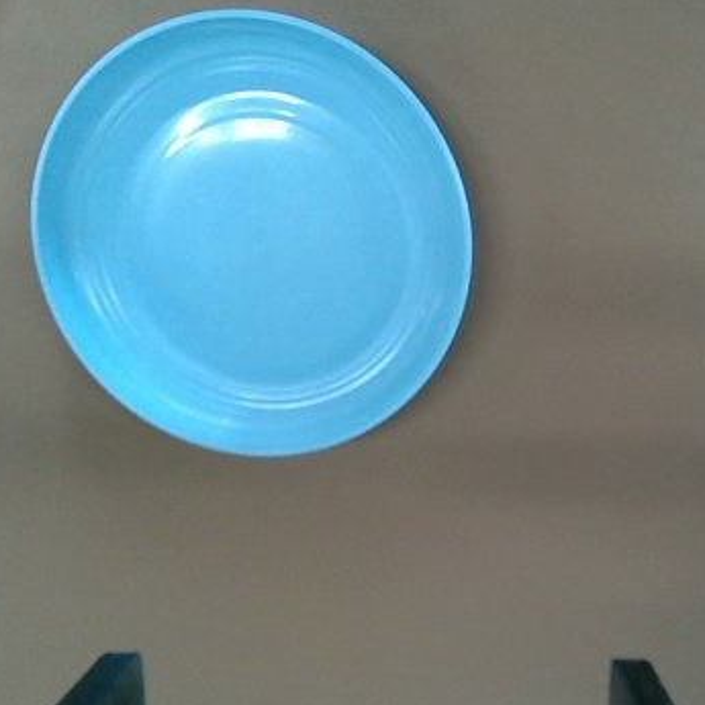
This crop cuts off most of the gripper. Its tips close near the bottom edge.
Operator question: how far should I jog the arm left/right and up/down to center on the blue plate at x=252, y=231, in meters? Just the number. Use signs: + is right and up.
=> [-0.073, 0.109]
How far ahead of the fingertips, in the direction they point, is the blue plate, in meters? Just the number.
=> 0.222
